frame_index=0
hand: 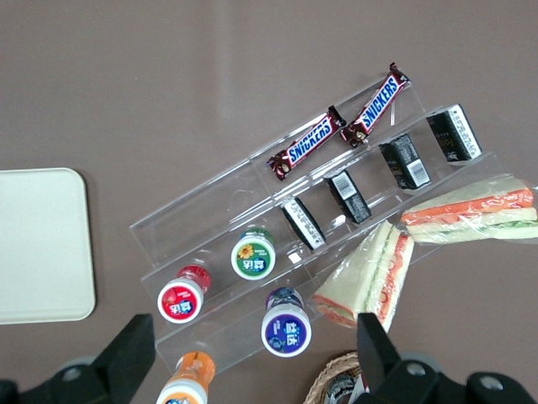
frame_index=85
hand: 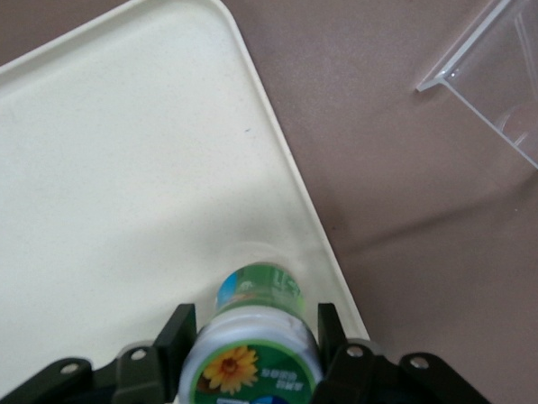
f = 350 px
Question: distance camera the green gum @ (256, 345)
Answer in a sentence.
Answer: The green gum @ (256, 345) has a depth from the camera of 12.1 cm.

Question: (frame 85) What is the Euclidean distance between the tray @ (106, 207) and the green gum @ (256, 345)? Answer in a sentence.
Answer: The 3D distance between the tray @ (106, 207) and the green gum @ (256, 345) comes to 14.2 cm.

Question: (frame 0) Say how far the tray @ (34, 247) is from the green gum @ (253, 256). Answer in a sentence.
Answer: The straight-line distance between the tray @ (34, 247) and the green gum @ (253, 256) is 42.6 cm.

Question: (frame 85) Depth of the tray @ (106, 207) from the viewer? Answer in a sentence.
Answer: The estimated depth of the tray @ (106, 207) from the camera is 21.5 cm.

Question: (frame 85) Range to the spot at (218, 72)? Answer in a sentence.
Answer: The camera is separated from the spot at (218, 72) by 19.8 cm.

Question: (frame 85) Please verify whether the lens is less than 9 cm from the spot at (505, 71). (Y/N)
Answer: N

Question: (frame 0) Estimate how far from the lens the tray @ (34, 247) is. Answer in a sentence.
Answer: The tray @ (34, 247) has a depth from the camera of 61.5 cm.

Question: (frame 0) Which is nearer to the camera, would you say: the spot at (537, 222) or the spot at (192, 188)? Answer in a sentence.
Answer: Of the spot at (537, 222) and the spot at (192, 188), the lower depth value goes to the spot at (537, 222).

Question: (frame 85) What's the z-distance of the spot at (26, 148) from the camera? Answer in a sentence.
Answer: The camera is separated from the spot at (26, 148) by 21.6 cm.

